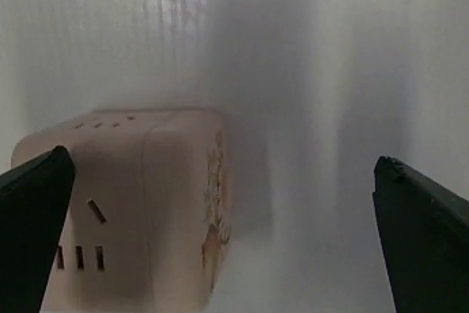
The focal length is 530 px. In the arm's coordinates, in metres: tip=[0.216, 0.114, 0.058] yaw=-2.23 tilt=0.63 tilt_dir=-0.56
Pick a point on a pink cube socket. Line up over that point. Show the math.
Pink cube socket: pixel (136, 211)
Spot straight below the gripper: (238, 113)
Error right in the picture ~ -0.025 m
Error up in the picture ~ -0.014 m
Picture right, in the arm's axes = (cos(yaw), sin(yaw)) = (cos(-2.23), sin(-2.23)) = (-0.612, -0.790)
Picture up, in the arm's axes = (-sin(yaw), cos(yaw)) = (0.790, -0.612)
Move = error right * picture right + error up * picture up = -0.025 * (-0.612, -0.790) + (-0.014) * (0.790, -0.612) = (0.004, 0.028) m
New position = tip + move = (0.216, 0.114) + (0.004, 0.028) = (0.220, 0.142) m
Distance to move = sqrt(0.004**2 + 0.028**2) = 0.028 m
Lined up to begin with (within 0.02 m)? 0.028 >= 0.02, so no
